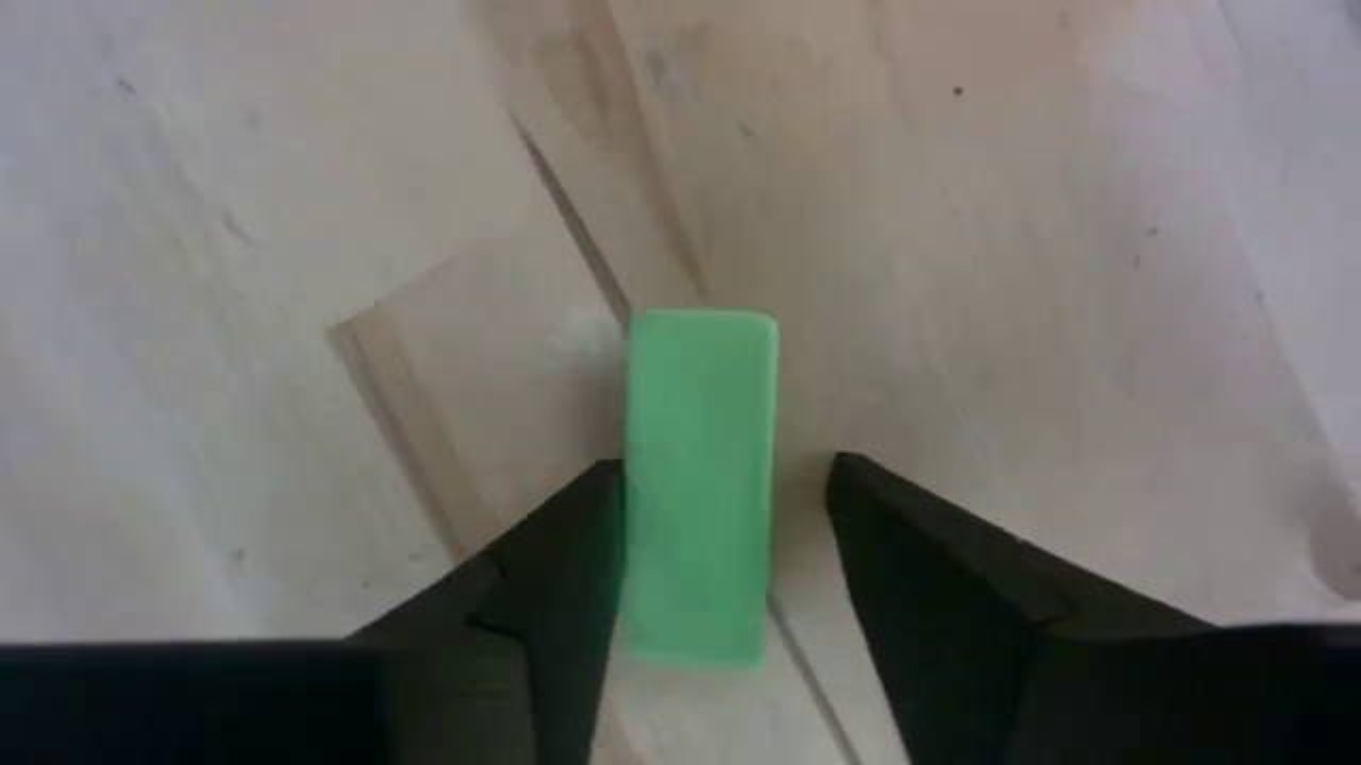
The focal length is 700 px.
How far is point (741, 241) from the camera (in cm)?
10.2
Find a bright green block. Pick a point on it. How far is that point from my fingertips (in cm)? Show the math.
Where the fingertips would meet: at (743, 499), depth ≈ 10.9 cm
Bright green block: at (702, 351), depth ≈ 9.2 cm
Forward = object depth − fingertip depth = 9.2 − 10.9 = -1.7 cm
Right of the fingertips ≈ -0.7 cm
Down from the fingertips ≈ -2.2 cm
Total distance = √(forward² + right² + down²) = √((-1.7)² + (-0.7)² + (-2.2)²) = 2.9 cm
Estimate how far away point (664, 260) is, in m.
0.10
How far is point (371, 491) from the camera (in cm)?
11.1
